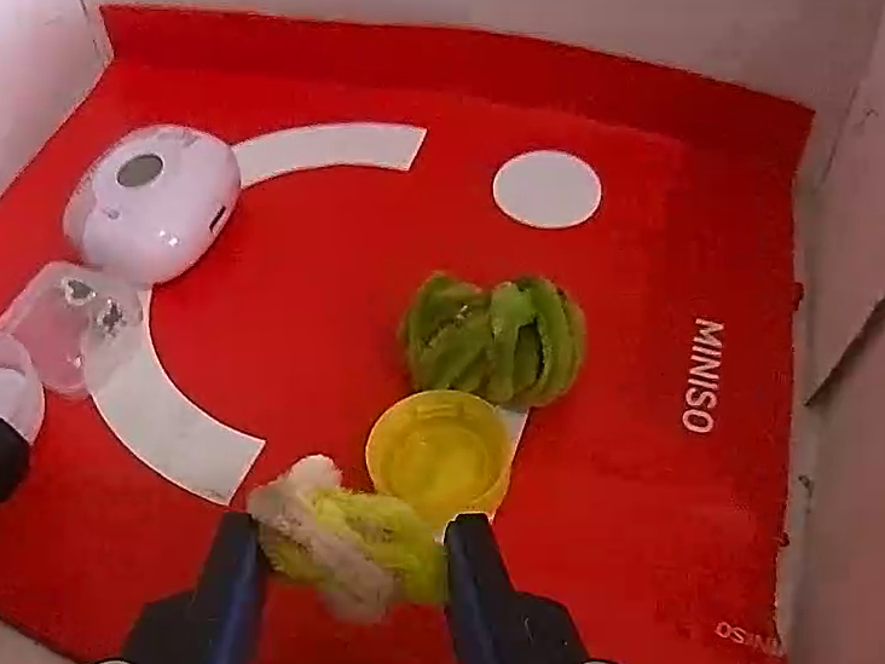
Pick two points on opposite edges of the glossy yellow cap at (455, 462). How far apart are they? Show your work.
Real size ≈ 3.1 cm
Endpoints: (382, 414), (503, 494)
Size in the image = √((503 − 382)² + (494 − 414)²) = 145 px
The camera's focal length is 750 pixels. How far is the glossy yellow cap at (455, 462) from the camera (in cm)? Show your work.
Depth = focal length × real size / size in the image = 750 × 3.1 / 145 = 16.0 cm
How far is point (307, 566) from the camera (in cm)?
11.1
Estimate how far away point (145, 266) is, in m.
0.194
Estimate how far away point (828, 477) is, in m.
0.141
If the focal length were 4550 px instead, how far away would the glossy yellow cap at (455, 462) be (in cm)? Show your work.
Depth = focal length × real size / size in the image = 4550 × 3.1 / 145 = 97.3 cm
